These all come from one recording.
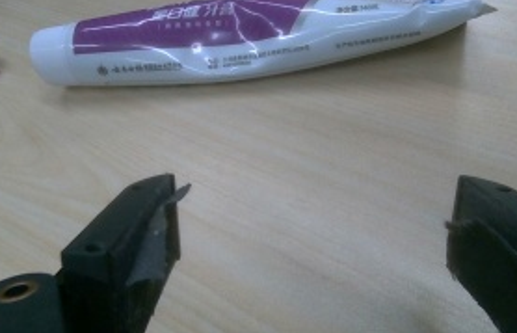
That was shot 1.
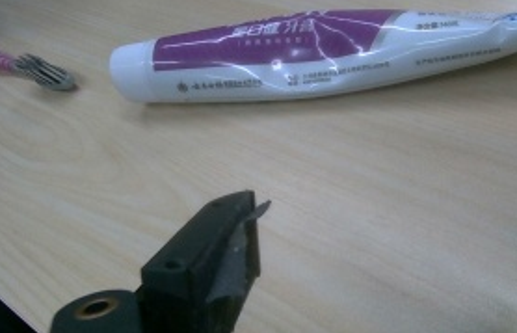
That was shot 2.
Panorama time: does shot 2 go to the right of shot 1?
no

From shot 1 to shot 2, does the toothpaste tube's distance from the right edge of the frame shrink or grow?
shrink

